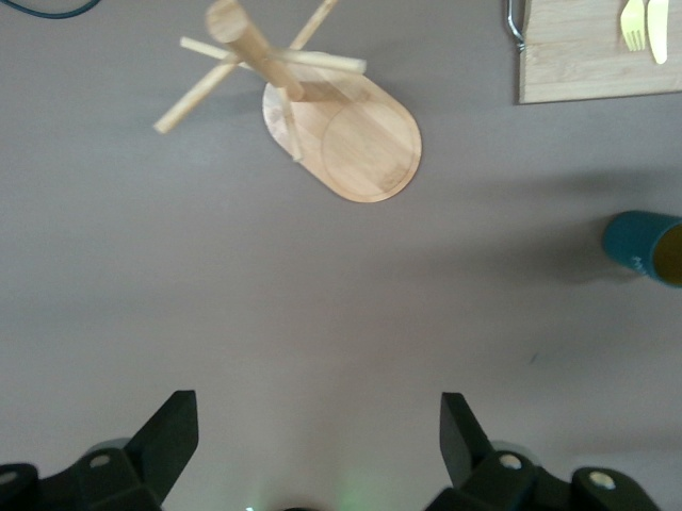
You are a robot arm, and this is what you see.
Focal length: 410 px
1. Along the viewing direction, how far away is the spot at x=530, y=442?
64.2 centimetres.
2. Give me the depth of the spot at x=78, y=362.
62.9 centimetres.
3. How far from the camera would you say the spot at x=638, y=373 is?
60.9 centimetres.
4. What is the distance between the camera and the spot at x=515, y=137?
53.4 centimetres.
